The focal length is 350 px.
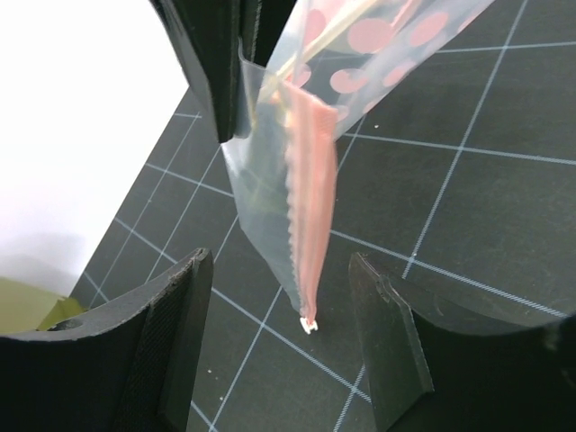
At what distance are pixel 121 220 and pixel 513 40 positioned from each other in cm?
58.2

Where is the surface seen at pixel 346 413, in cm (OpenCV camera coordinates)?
(4.4, 14.6, 26.2)

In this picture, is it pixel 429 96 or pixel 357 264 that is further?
pixel 429 96

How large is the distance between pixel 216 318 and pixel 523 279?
0.928ft

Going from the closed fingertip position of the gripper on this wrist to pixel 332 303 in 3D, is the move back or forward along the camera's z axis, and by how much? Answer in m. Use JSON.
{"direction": "forward", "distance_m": 0.157}

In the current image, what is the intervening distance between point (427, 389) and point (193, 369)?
0.080 meters

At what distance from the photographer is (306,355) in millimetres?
301

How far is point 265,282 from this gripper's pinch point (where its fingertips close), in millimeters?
217

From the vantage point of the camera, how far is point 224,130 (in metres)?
0.122

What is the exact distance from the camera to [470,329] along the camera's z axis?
6.7cm

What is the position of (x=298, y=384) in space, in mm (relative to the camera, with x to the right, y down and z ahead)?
(8, 140, 294)

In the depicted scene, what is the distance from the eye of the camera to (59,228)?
0.582 m

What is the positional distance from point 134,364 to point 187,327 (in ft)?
0.128

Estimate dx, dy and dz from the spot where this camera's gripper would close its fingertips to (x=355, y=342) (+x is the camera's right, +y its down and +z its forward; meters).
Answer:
(0.057, 0.081, 0.132)

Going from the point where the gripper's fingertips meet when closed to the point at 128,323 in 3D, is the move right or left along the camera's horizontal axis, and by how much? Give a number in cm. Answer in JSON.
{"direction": "left", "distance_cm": 3.1}

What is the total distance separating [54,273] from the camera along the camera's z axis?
59.0cm

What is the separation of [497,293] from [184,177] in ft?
1.413

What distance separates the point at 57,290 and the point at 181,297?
2.029 ft

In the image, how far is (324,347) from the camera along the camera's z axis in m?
0.294

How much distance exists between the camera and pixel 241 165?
136mm

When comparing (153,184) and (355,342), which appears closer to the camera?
(355,342)

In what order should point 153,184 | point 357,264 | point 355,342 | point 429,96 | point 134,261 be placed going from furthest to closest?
1. point 153,184
2. point 134,261
3. point 429,96
4. point 355,342
5. point 357,264

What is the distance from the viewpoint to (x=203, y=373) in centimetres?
35.7

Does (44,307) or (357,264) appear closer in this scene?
(357,264)

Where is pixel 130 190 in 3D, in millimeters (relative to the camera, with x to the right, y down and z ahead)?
(-278, -48, 619)

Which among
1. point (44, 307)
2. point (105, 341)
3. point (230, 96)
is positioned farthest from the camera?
point (44, 307)

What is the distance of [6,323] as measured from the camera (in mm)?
347
